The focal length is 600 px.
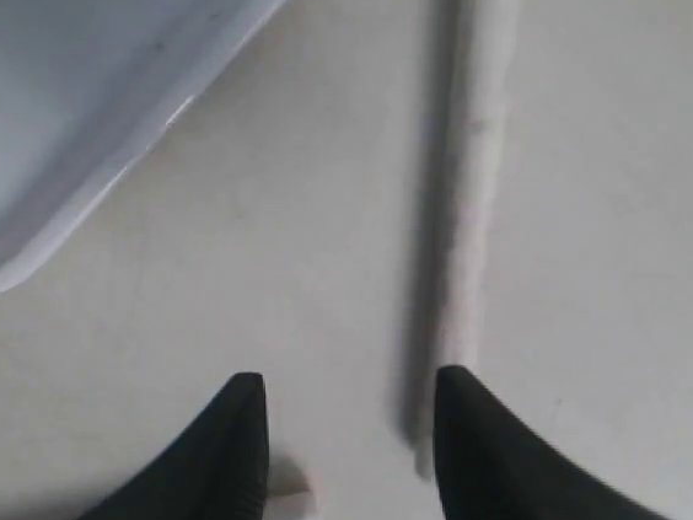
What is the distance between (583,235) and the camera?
0.168 m

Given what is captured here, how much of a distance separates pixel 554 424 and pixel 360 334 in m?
0.061

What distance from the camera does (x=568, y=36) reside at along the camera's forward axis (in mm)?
160

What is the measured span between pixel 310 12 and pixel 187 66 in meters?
0.036

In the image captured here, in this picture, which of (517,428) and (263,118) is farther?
(263,118)

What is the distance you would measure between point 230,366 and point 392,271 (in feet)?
0.181

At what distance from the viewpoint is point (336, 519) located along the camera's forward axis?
183 mm

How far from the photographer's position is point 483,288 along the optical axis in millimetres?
171

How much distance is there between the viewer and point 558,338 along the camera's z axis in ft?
0.565

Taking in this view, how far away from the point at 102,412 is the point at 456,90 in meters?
0.138

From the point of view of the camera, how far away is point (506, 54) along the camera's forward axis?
162 millimetres

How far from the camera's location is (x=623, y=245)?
0.550 ft

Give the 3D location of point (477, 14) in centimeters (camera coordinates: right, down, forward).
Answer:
(3.5, -6.5, 16.1)

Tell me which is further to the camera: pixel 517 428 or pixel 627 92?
pixel 627 92

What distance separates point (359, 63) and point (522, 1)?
0.149 feet

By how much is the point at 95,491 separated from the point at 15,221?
0.084 m

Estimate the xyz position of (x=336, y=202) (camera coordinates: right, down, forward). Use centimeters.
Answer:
(-0.3, -1.6, 17.0)

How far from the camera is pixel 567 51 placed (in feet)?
0.528

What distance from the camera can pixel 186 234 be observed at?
0.174 meters

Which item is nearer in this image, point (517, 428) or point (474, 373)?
point (517, 428)

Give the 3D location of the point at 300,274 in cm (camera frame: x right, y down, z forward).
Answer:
(-1.3, 0.4, 17.4)
